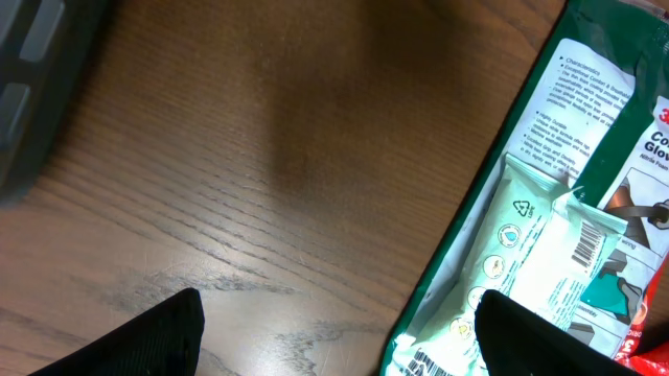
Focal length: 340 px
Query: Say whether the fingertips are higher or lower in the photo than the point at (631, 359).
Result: Higher
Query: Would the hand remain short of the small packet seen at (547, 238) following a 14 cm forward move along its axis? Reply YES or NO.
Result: NO
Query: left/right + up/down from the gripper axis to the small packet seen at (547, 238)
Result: Right 11.7 cm; down 3.5 cm
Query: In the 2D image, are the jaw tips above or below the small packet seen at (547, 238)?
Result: Below
